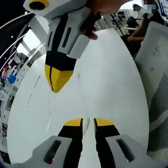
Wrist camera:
How far is the point at column 104, row 90 to the white table at pixel column 113, row 77? Answer in a sentence. Answer: The estimated distance from the white table at pixel column 113, row 77 to the point at column 104, row 90 is 2.1 in.
How far is the point at column 92, row 99 to the point at column 33, row 55? Answer in a sentence. Answer: The estimated distance from the point at column 33, row 55 to the point at column 92, row 99 is 124.2 in.
How far is the point at column 57, row 29 to the point at column 146, row 71? Answer in a sentence. Answer: The estimated distance from the point at column 146, row 71 to the point at column 57, row 29 is 9.8 in.
How far is the point at column 27, row 60 to the point at column 34, row 96? Answer in a sentence. Answer: The estimated distance from the point at column 34, row 96 to the point at column 27, row 60 is 151.6 in.
